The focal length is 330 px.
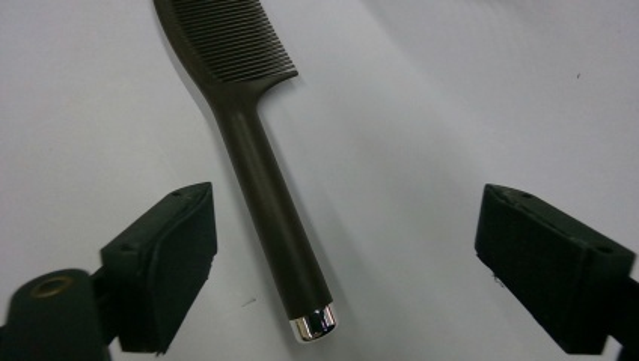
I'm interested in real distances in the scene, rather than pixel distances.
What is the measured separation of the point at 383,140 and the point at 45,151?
0.515 feet

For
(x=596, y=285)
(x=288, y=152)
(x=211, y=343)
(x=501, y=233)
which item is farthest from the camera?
(x=288, y=152)

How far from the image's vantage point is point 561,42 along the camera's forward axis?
0.618ft

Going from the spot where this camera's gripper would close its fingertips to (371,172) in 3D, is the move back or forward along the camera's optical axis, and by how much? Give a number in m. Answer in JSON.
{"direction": "forward", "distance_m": 0.047}

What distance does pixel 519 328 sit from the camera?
14.7 cm

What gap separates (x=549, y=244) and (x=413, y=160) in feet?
0.311

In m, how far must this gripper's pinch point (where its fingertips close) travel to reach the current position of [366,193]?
0.046

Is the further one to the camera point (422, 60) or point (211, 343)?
point (422, 60)

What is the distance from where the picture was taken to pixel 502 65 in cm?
18.1

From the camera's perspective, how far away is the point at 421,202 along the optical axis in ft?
0.517

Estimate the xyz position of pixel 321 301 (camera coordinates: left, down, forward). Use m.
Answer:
(-0.001, 0.049, 0.130)

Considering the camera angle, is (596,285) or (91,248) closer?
(596,285)

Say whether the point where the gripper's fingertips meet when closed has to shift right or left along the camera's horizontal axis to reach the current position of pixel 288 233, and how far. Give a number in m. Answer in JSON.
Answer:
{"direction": "left", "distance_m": 0.021}

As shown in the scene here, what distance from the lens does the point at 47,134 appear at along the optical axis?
0.490 feet

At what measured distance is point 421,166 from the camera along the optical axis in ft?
0.531

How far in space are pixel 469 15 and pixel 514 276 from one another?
0.537 ft

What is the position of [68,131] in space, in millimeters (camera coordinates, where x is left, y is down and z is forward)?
(116, -22, 150)

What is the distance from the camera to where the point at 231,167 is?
153 mm

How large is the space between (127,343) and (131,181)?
0.337 feet

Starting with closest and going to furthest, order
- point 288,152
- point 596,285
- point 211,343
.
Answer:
1. point 596,285
2. point 211,343
3. point 288,152

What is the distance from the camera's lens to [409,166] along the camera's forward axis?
0.161 m

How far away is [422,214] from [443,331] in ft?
0.172

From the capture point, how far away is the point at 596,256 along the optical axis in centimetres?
6.2

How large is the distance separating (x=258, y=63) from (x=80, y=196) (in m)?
0.101

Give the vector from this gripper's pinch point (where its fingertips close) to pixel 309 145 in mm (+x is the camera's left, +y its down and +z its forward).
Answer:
(13, -23, 47)

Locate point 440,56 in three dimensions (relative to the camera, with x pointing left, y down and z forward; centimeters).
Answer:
(-6.7, -6.8, 17.9)

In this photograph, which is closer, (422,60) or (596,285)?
(596,285)
